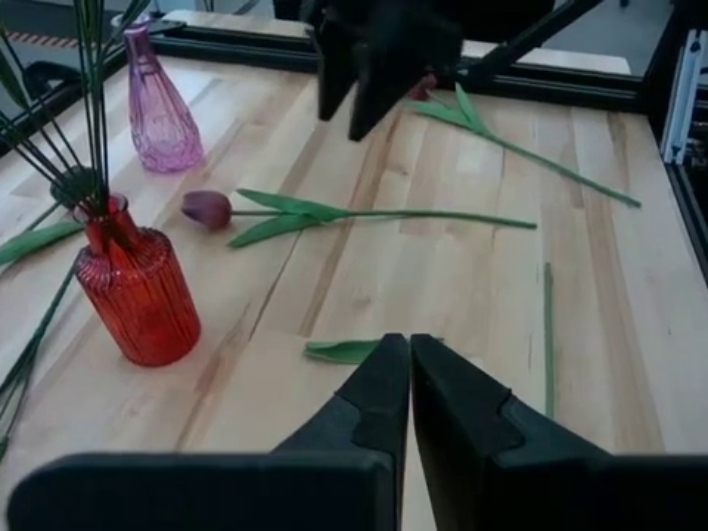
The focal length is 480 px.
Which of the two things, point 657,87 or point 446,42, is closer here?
point 446,42

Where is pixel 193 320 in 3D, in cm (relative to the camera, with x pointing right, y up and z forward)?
(-11.7, -4.1, 35.2)

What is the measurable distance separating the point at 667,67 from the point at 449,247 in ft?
1.261

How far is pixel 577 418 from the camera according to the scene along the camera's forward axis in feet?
1.054

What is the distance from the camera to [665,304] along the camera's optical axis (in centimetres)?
39.1

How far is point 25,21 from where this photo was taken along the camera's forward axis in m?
2.935

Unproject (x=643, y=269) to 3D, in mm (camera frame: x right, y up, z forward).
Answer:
(260, -3, 419)

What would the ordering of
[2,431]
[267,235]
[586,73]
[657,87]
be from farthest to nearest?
[586,73], [657,87], [267,235], [2,431]

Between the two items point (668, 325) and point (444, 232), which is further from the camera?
point (444, 232)

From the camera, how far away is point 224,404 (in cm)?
32.8

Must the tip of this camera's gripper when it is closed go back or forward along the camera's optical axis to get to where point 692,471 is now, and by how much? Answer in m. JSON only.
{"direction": "back", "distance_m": 0.075}

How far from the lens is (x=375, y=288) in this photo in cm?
40.2

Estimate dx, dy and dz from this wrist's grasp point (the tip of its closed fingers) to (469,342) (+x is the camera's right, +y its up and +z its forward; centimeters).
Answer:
(7.6, -3.9, 25.5)

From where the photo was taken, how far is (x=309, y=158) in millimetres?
533

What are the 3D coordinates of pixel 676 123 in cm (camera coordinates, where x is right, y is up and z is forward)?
(37.1, 16.4, 53.8)

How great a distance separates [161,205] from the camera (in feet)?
1.559

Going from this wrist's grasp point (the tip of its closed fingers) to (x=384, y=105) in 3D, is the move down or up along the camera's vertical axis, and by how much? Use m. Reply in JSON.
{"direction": "up", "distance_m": 0.142}

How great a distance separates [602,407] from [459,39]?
0.274m

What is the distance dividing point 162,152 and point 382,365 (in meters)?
0.478

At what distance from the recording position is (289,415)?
0.323m

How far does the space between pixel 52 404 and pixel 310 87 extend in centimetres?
48.7

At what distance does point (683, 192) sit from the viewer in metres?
0.500

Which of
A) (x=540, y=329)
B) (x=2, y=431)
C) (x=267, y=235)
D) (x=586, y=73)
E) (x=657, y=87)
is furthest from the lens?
(x=586, y=73)

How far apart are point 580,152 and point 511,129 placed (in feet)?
0.283

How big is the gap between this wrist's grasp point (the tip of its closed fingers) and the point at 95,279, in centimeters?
24.6

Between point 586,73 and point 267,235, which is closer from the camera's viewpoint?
point 267,235

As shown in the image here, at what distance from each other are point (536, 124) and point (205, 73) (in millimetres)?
453
